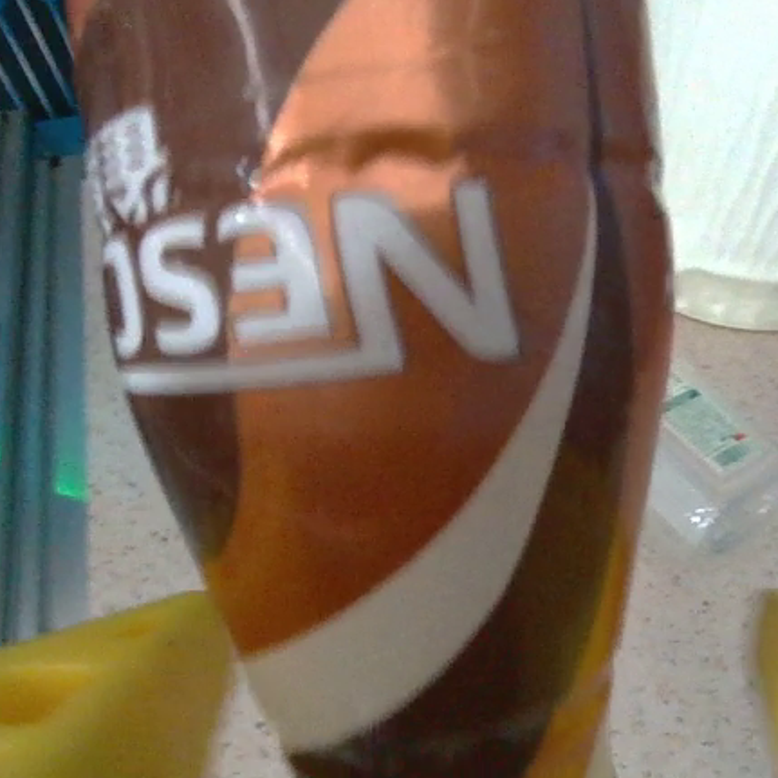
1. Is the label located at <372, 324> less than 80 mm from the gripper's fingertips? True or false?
true
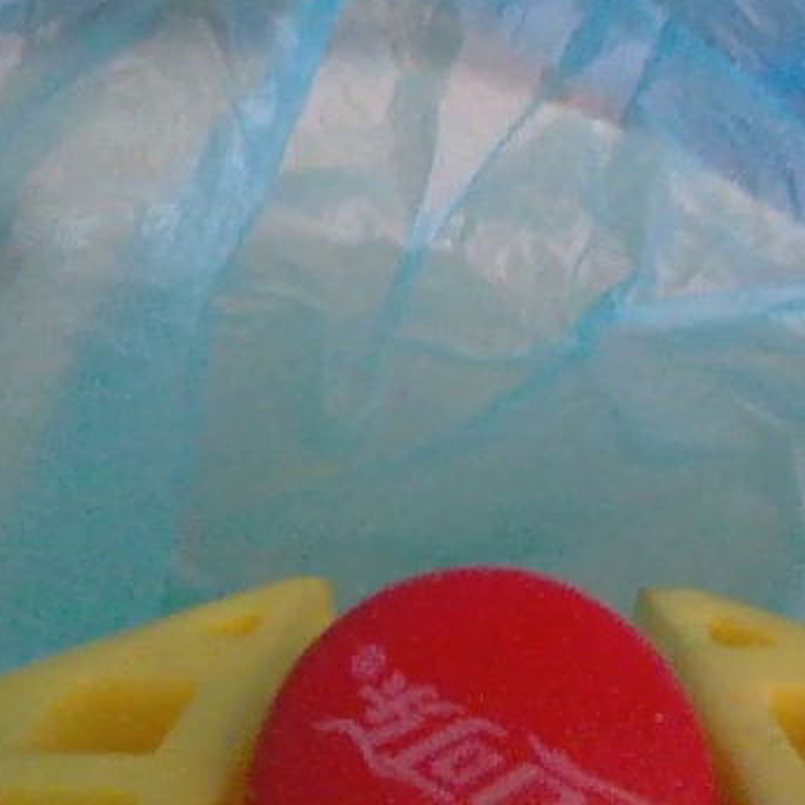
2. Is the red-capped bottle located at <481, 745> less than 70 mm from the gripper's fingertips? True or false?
true
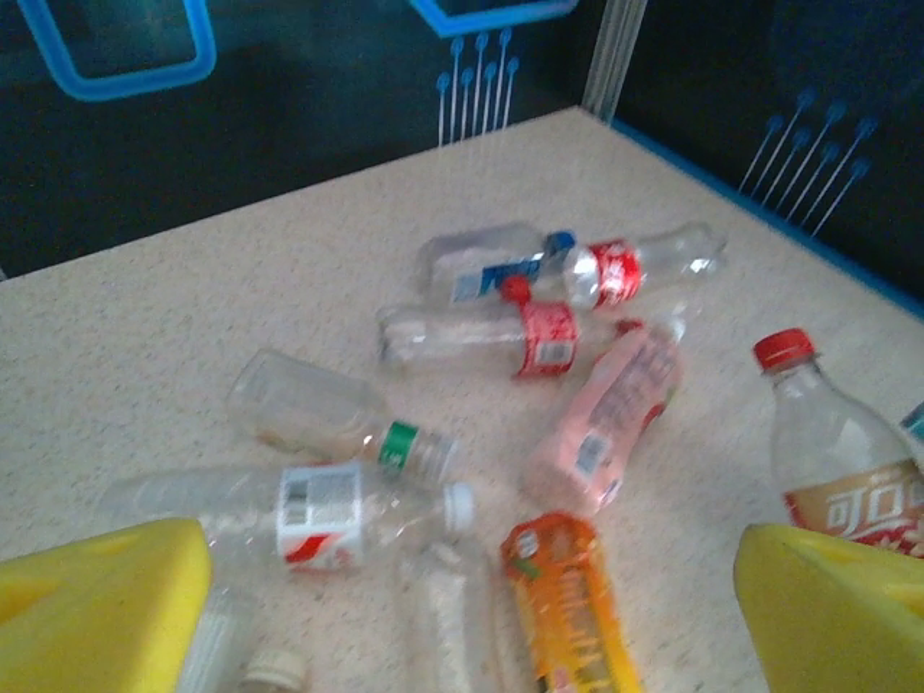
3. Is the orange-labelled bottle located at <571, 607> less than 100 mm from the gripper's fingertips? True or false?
false
